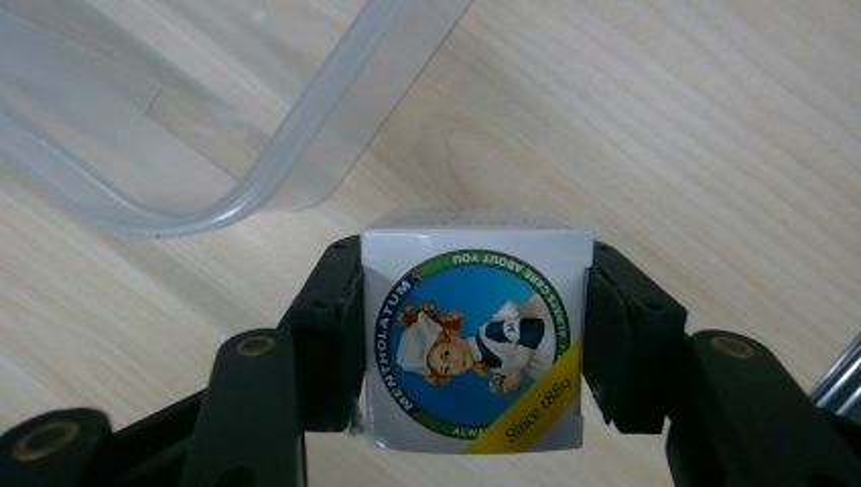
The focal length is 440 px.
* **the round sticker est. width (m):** 0.04
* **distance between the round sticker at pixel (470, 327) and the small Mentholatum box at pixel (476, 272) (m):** 0.01
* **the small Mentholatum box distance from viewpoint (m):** 0.08
